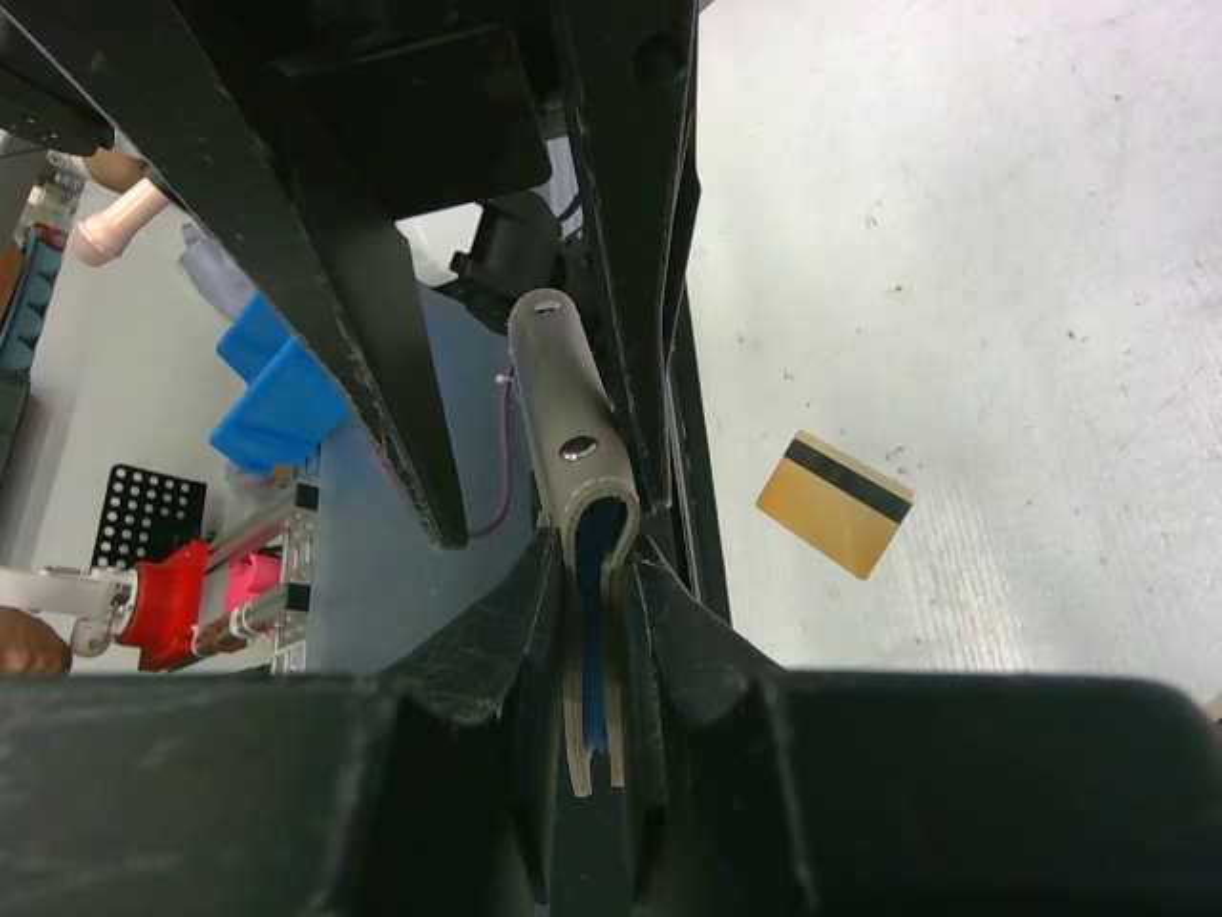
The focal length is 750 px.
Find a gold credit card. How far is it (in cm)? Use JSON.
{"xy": [833, 501], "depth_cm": 42.2}
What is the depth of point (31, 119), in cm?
36.2
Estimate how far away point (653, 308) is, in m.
0.126
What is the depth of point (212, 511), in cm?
228.8
